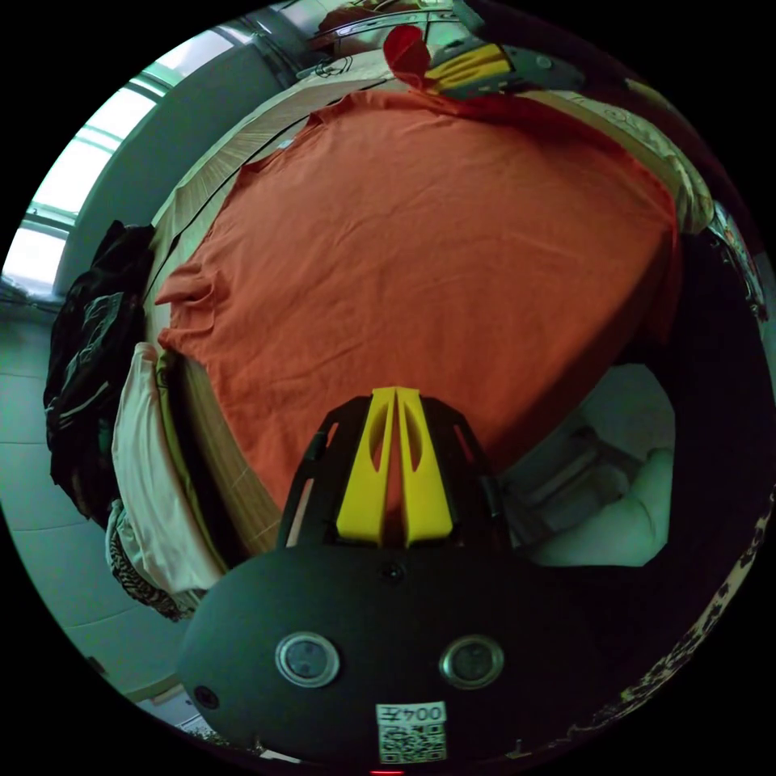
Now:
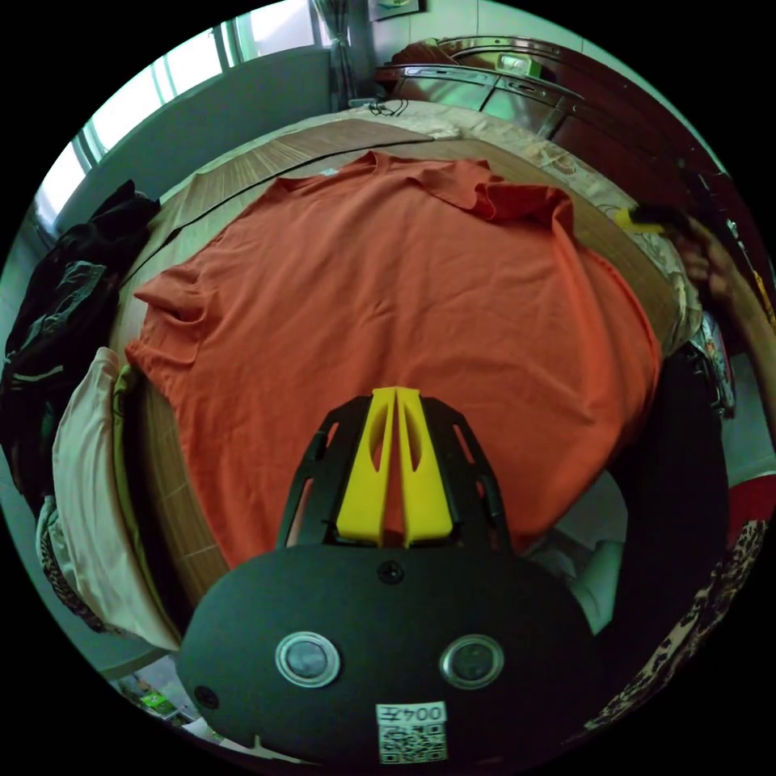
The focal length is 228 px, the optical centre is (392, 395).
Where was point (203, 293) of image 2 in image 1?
[208, 275]
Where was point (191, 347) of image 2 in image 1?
[210, 316]
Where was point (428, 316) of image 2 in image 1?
[390, 221]
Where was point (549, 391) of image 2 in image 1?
[525, 254]
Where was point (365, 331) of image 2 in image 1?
[338, 250]
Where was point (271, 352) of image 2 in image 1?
[268, 294]
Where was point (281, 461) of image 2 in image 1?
[288, 373]
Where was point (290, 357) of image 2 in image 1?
[283, 292]
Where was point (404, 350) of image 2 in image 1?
[373, 253]
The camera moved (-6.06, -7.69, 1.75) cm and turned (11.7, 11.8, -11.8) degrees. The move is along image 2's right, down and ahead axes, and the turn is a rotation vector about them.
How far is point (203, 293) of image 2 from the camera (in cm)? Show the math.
Same point in image 1: (208, 275)
Lens distortion: too large to triangulate
Depth by eye ≈ 28.7 cm
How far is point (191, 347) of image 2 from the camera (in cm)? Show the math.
Same point in image 1: (210, 316)
Lens distortion: too large to triangulate
Depth by eye ≈ 25.1 cm
